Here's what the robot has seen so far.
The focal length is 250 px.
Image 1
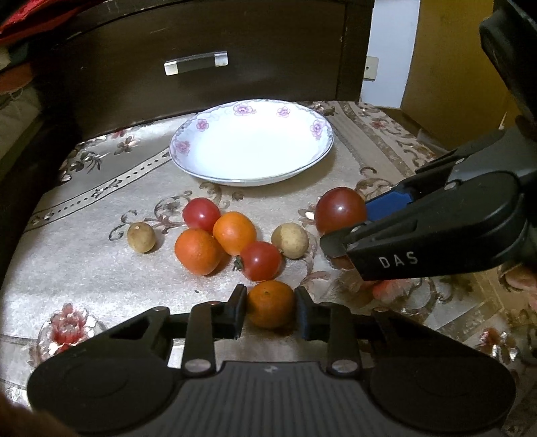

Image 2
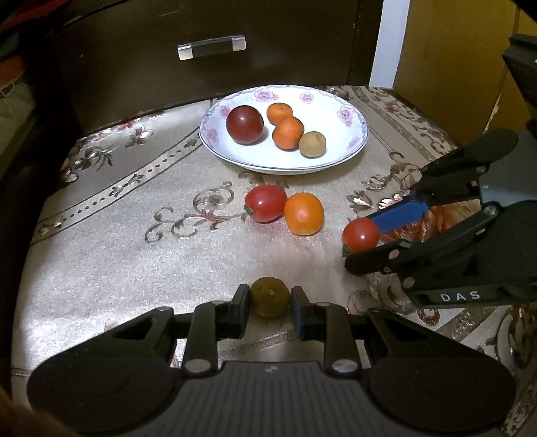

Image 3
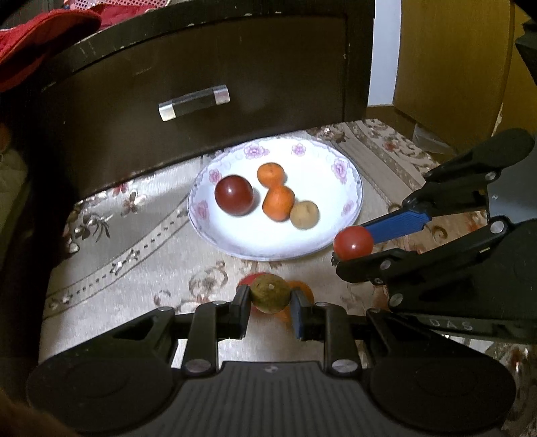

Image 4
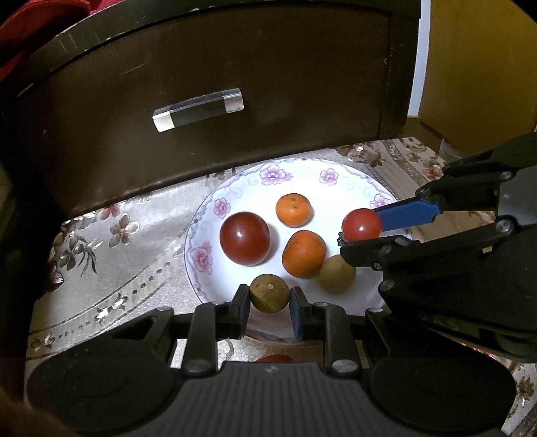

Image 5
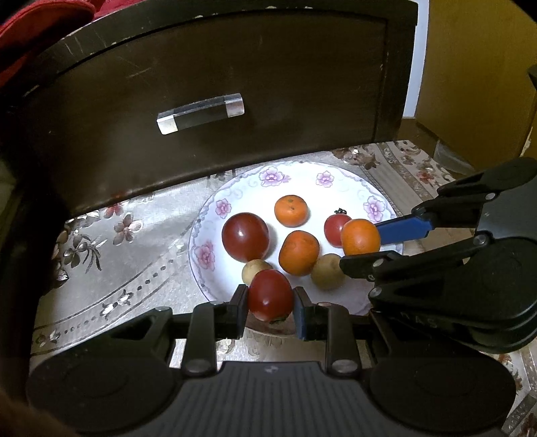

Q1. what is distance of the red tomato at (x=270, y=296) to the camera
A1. 145 millimetres

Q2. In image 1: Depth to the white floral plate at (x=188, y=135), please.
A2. 277 millimetres

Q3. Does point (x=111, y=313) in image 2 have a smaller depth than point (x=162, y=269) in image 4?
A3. Yes

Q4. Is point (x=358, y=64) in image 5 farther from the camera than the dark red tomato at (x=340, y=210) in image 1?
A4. Yes

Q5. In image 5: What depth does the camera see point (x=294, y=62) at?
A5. 220 millimetres

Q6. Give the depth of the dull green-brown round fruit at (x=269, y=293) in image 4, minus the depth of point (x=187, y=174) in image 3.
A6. -178 millimetres

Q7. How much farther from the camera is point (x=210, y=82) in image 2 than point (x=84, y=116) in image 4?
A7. 122 millimetres

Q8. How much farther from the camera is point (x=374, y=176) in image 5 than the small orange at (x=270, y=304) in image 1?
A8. 149 millimetres

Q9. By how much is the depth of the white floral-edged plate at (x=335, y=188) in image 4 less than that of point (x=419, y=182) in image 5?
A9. 36 millimetres

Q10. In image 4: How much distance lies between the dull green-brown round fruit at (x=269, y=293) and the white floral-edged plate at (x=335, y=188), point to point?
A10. 139 millimetres

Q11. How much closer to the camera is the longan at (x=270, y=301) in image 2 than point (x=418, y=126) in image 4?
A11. 593 millimetres

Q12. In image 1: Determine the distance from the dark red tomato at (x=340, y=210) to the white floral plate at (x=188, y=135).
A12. 209 millimetres

